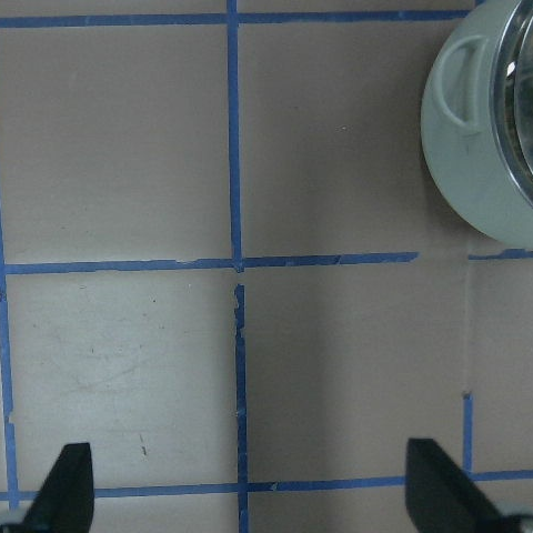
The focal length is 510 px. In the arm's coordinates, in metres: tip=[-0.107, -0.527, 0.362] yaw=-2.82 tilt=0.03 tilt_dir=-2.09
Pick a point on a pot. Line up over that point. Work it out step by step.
Pot: pixel (480, 167)
Spot straight below the gripper: (209, 294)
Gap right in the picture ~ 0.217 m
Gap up in the picture ~ 0.116 m
Picture right, in the arm's axes = (cos(yaw), sin(yaw)) = (cos(-2.82), sin(-2.82)) = (-0.949, -0.316)
Picture up, in the arm's axes = (-sin(yaw), cos(yaw)) = (0.316, -0.949)
Move = gap right * picture right + gap up * picture up = 0.217 * (-0.949, -0.316) + 0.116 * (0.316, -0.949) = (-0.169, -0.179) m
Goal = tip + move = (-0.107, -0.527) + (-0.169, -0.179) = (-0.276, -0.706) m
Length of the move = sqrt((-0.169)**2 + (-0.179)**2) = 0.246 m
Lined up already (within 0.02 m)? 0.246 >= 0.02, so no
